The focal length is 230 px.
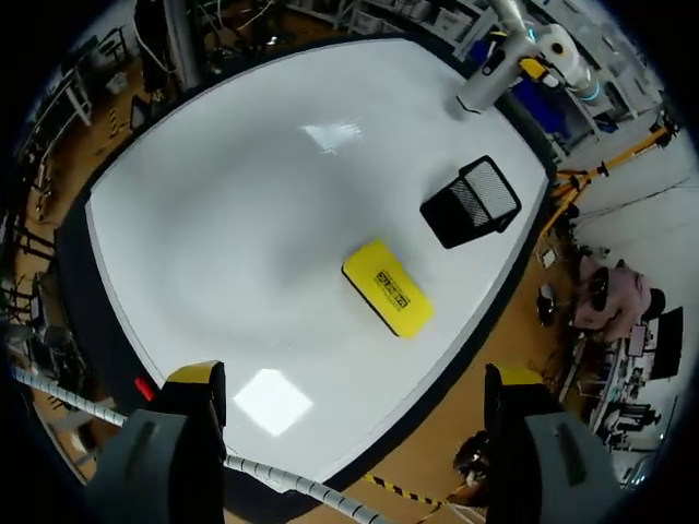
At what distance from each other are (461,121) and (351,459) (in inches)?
23.64

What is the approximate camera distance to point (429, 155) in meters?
0.32

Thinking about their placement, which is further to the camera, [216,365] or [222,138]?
[222,138]

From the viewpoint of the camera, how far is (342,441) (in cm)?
22.0

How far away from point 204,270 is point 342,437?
25.2 cm

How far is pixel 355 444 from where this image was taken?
8.74 inches

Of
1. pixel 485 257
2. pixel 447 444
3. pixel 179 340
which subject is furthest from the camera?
pixel 447 444

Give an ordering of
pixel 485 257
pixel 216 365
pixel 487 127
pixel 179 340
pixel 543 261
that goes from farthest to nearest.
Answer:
pixel 543 261 → pixel 487 127 → pixel 485 257 → pixel 179 340 → pixel 216 365

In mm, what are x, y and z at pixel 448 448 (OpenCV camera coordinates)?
(579, 1126, 1016)

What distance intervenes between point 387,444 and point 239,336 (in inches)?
8.95

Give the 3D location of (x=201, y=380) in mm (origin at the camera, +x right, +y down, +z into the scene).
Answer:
(-59, 43, 66)

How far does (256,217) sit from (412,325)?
0.21 m

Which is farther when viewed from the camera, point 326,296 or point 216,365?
point 326,296

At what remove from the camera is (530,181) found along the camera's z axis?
1.285 ft

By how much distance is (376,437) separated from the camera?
0.752 ft

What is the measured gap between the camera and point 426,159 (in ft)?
1.04

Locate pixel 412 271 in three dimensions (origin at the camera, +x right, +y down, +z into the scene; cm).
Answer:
(7.0, 0.5, 27.6)

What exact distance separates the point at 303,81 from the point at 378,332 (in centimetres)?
41.5

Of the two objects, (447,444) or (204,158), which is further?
(447,444)

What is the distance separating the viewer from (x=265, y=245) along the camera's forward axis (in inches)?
9.48

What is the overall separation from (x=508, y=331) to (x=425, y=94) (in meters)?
1.47

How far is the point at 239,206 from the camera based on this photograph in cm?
24.0

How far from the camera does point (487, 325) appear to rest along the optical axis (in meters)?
0.29
